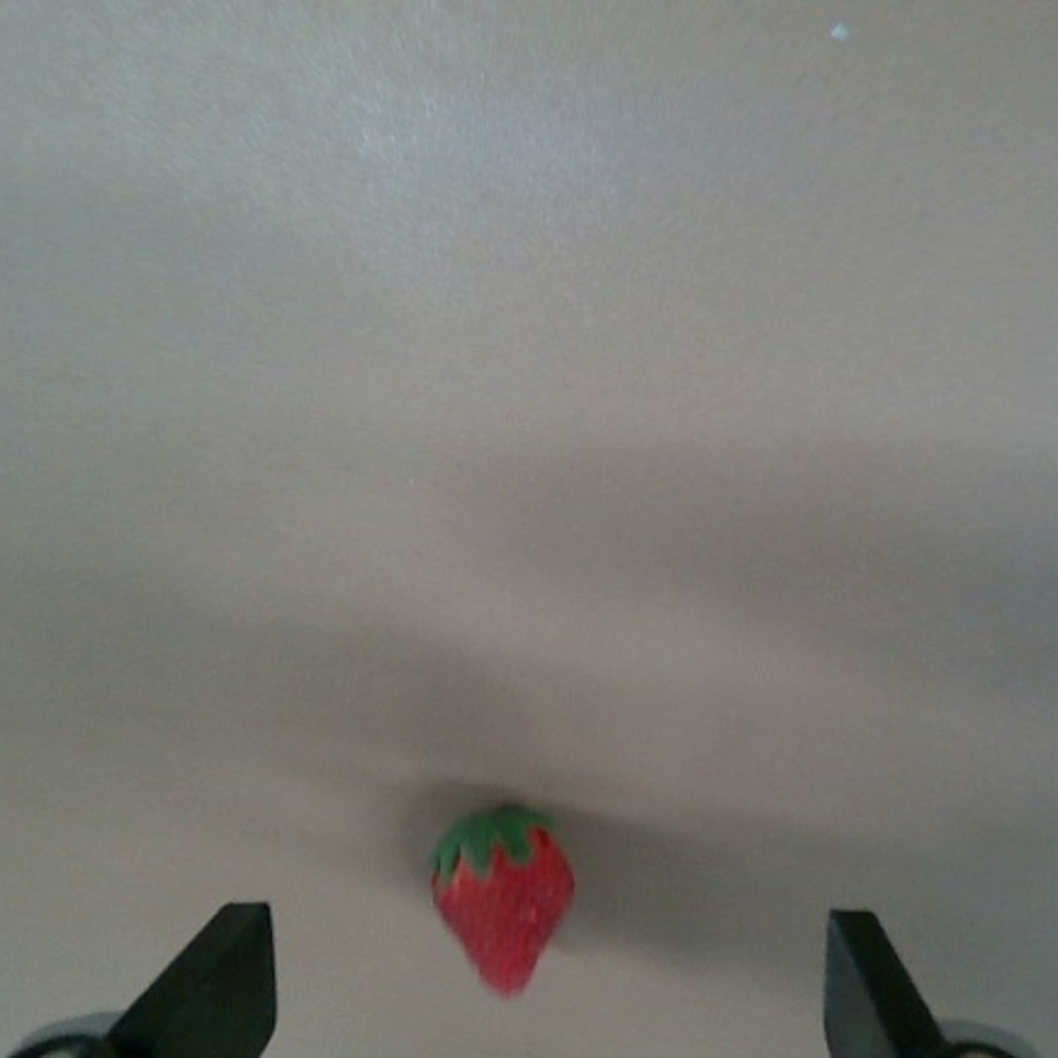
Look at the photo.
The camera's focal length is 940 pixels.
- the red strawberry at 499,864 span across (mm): 28
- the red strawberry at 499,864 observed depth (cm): 20.1
